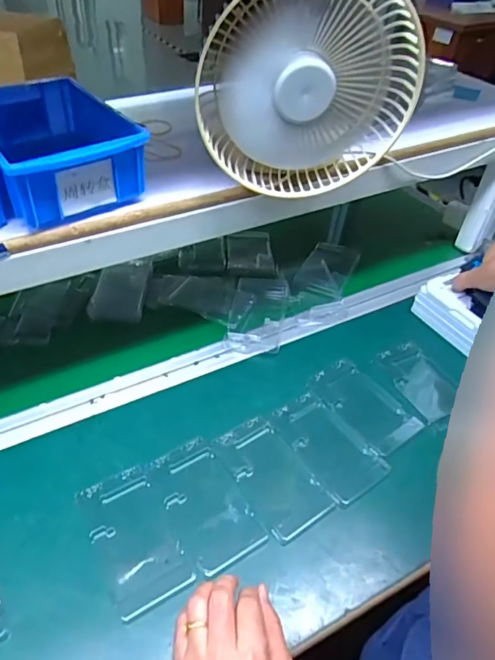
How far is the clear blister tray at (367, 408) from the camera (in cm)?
57.9
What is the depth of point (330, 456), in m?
0.535
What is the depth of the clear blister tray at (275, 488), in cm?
51.3
